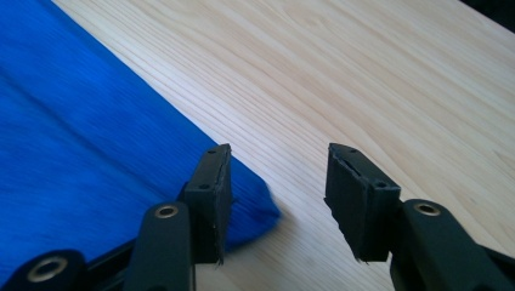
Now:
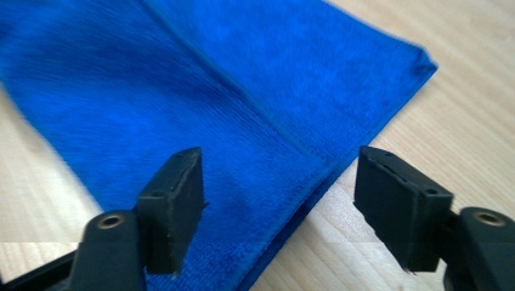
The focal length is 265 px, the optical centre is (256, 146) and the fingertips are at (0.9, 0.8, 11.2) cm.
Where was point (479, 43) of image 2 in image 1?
[292, 30]
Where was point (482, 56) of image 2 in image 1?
[296, 43]
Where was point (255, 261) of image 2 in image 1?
out of view
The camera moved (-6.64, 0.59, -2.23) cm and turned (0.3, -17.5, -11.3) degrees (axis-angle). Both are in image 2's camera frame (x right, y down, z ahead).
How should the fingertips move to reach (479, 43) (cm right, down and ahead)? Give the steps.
Same point in image 1: (292, 30)
Lens distortion: small
Corrected for the turn = (292, 30) rotated by (-0.3, 17.5, 11.3) degrees = (406, 38)
Disparity in x = 406 - 479 = -73 px
Pixels from centre = 406 - 256 = 150 px
Depth = (focal length * move right - pixels from centre * move ahead) / disparity = (265 * (-6.64) - 150 * (-2.23)) / (-73) = (-1759.6 - (-334.5)) / (-73) = -1425.1 / (-73) = 19.5 cm
Right of the camera ≈ 16.6 cm
Down from the camera ≈ -7.7 cm
From the fingertips = (right, down, depth) - fingertips = (16.6, -7.7, 19.5) - (0.9, 0.8, 11.2) = (15.7, -8.5, 8.3) cm
If I closed now, would that point be between the fingertips? no
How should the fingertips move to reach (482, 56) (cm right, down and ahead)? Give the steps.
Same point in image 1: (296, 43)
Lens distortion: small
Corrected for the turn = (296, 43) rotated by (-0.3, 17.5, 11.3) degrees = (408, 52)
Disparity in x = 408 - 482 = -74 px
Pixels from centre = 408 - 256 = 152 px
Depth = (focal length * move right - pixels from centre * move ahead) / disparity = (265 * (-6.64) - 152 * (-2.23)) / (-74) = (-1759.6 - (-338.96)) / (-74) = -1420.64 / (-74) = 19.2 cm
Right of the camera ≈ 16.6 cm
Down from the camera ≈ -6.6 cm
From the fingertips = (right, down, depth) - fingertips = (16.6, -6.6, 19.2) - (0.9, 0.8, 11.2) = (15.7, -7.4, 8.0) cm
If I closed now, would that point be between the fingertips? no
